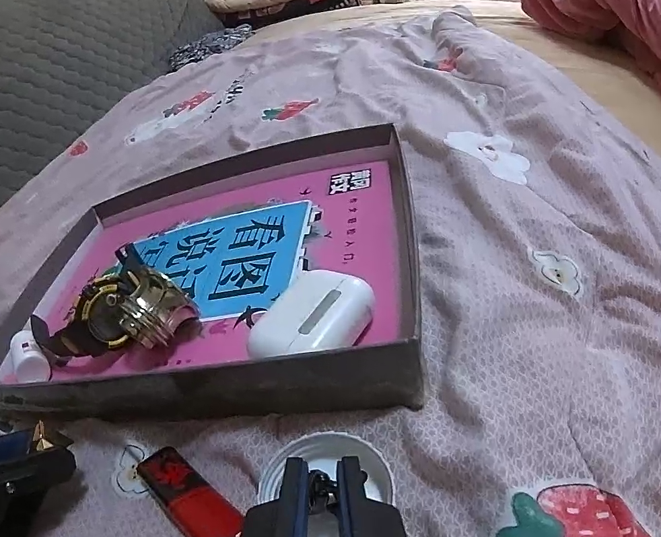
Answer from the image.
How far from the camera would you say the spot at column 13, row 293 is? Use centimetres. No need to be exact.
Around 33cm

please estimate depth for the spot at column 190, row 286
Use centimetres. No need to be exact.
Around 25cm

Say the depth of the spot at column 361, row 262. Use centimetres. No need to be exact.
Around 23cm

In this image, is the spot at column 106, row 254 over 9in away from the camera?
Yes

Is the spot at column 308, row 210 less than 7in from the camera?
No

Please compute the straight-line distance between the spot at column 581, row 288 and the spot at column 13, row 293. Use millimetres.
Around 479mm

